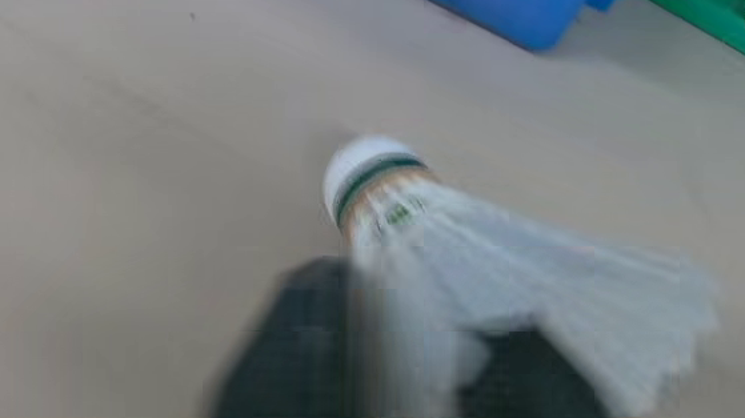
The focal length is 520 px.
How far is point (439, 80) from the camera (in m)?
0.168
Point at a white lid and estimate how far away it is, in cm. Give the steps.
Pixel: (363, 152)
Opposite edges: (323, 195), (394, 141)
Span in pixels = sqrt((394 - 323)^2 + (195 - 141)^2) = 89 px
True span ≈ 2.1 cm
Distance from the camera = focal length * true span / span in pixels = 520 * 2.1 / 89 = 12.3 cm
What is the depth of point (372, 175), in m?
0.118
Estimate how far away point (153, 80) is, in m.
0.143
